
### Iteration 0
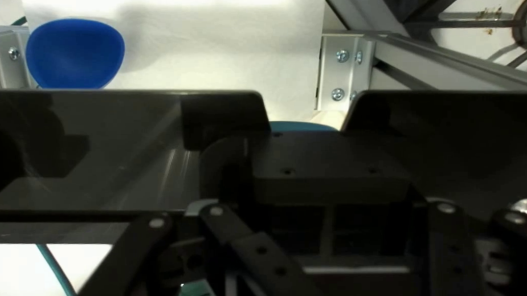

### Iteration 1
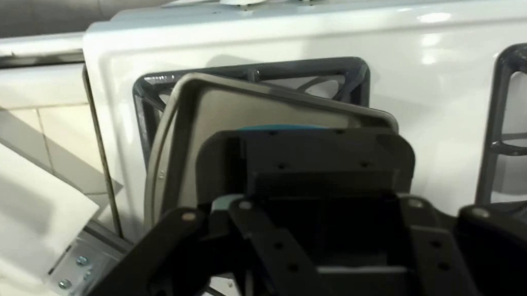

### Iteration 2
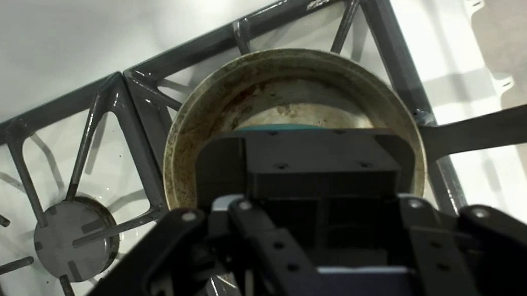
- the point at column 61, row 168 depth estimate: 369 mm
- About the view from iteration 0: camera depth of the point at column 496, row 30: 458 mm
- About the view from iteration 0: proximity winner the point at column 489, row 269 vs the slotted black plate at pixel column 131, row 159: The point at column 489, row 269
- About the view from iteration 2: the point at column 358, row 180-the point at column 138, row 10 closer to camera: The point at column 358, row 180
